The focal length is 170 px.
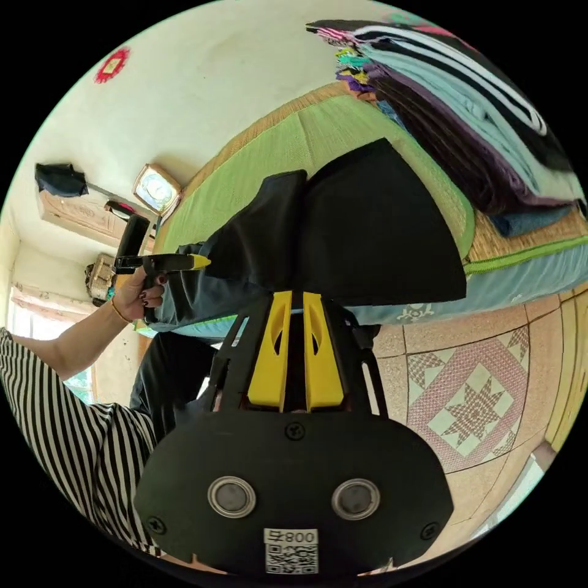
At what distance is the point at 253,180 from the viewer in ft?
1.328

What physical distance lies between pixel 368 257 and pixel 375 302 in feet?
0.192

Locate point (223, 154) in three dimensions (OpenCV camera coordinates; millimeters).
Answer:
(-368, -729, 637)

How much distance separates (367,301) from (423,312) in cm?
8.9

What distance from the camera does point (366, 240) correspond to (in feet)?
0.691

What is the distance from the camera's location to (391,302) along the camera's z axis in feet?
0.629

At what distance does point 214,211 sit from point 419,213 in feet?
1.872

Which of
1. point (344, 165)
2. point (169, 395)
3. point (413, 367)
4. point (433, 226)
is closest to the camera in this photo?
point (433, 226)

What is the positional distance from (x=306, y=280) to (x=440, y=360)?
0.692m

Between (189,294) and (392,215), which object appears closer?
(392,215)

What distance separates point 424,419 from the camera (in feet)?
1.633

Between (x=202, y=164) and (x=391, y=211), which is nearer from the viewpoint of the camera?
(x=391, y=211)

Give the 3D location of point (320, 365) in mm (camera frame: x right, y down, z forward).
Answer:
(10, 29, 72)

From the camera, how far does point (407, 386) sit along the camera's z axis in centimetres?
57.7

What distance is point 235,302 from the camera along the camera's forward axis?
0.312 metres

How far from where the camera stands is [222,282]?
1.114 feet

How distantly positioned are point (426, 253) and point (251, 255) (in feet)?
0.839

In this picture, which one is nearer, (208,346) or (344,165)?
(344,165)

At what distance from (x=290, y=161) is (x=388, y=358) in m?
0.776

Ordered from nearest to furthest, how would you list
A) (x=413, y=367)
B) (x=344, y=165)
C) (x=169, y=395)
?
(x=344, y=165) < (x=169, y=395) < (x=413, y=367)

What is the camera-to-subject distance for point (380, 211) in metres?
0.205

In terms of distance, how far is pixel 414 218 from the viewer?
179mm

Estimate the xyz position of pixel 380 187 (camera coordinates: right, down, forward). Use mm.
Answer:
(126, -170, 210)
